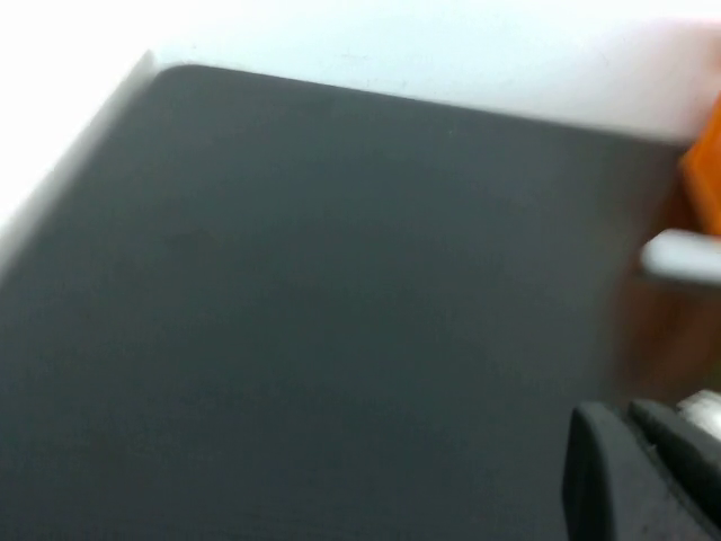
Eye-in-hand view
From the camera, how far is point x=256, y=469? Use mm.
282 millimetres

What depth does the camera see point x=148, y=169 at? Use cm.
42.6 centimetres

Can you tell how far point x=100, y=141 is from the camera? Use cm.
44.5 centimetres

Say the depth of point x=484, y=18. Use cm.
50.5 centimetres

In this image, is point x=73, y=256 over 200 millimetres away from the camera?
yes

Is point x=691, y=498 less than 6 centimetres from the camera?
no

